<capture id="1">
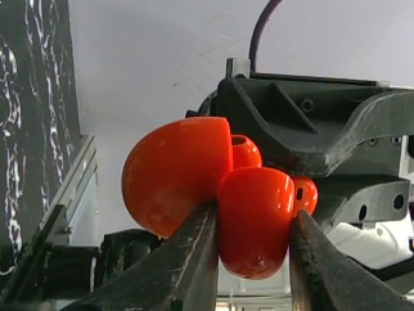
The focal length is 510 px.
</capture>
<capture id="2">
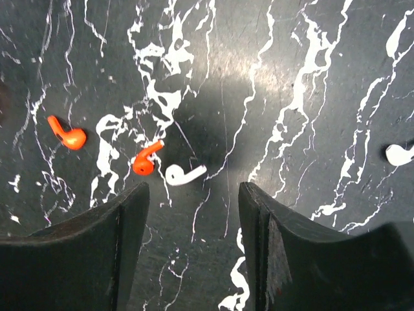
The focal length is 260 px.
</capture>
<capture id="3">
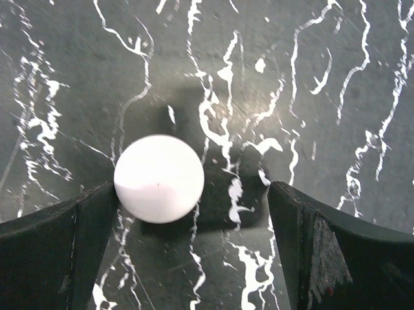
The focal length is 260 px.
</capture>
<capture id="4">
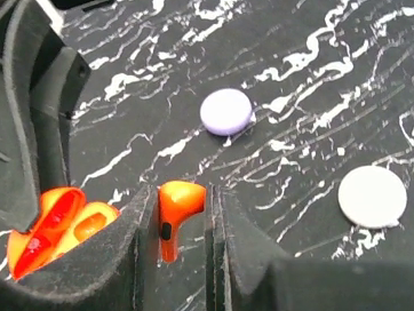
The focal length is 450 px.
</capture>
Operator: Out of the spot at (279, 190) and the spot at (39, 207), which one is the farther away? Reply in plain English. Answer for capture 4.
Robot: It's the spot at (279, 190).
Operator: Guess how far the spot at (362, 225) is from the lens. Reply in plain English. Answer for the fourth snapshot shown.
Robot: 347 millimeters from the camera.
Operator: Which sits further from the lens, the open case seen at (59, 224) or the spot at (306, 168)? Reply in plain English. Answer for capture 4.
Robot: the spot at (306, 168)
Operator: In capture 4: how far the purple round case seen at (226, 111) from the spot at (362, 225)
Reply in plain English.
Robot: I'd say 157 millimeters.
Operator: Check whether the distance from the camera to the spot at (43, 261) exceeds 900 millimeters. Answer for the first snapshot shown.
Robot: No.
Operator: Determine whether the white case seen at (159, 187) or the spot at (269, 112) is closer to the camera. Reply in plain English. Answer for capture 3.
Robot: I'd say the white case seen at (159, 187).
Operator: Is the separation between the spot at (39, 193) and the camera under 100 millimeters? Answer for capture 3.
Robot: No.
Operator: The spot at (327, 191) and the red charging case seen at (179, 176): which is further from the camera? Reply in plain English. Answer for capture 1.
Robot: I think the spot at (327, 191).
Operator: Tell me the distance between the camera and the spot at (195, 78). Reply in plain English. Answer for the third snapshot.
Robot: It's about 147 millimeters away.
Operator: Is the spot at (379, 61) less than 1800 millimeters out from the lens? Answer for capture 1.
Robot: Yes.
